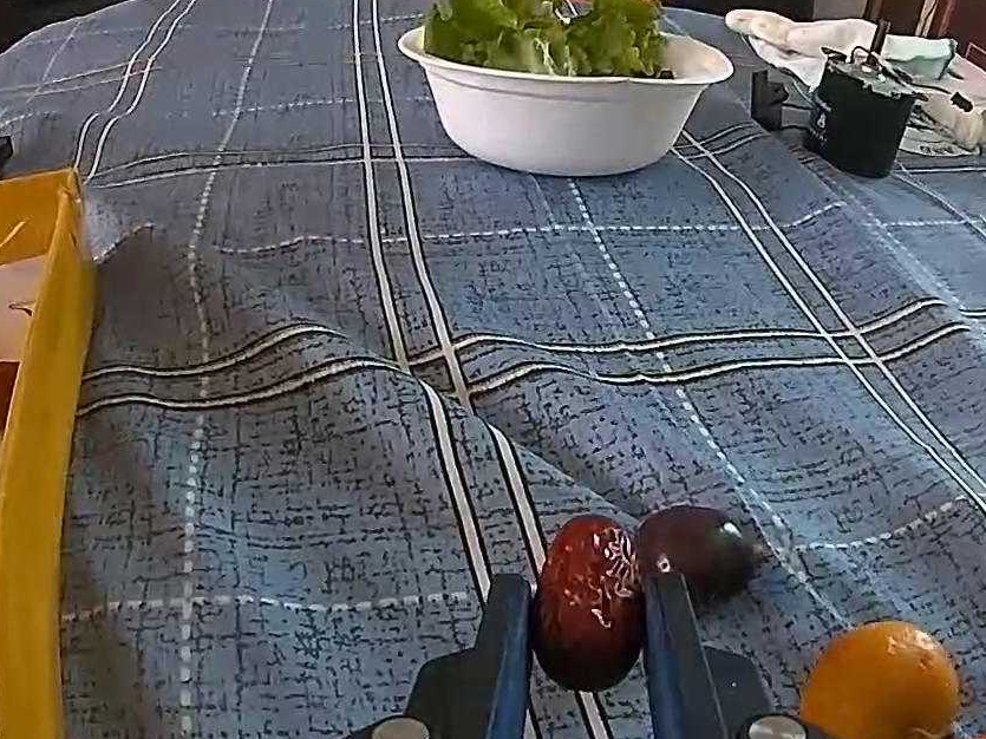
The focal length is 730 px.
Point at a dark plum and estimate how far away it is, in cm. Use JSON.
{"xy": [696, 550], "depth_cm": 16.2}
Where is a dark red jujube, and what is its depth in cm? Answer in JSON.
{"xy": [589, 603], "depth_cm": 11.6}
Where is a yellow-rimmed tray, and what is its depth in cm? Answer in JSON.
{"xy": [32, 438], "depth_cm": 13.3}
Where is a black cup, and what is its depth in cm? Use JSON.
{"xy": [864, 125], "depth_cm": 36.8}
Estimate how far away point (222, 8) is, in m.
0.456
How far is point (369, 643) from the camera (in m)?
0.148
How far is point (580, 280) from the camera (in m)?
0.257
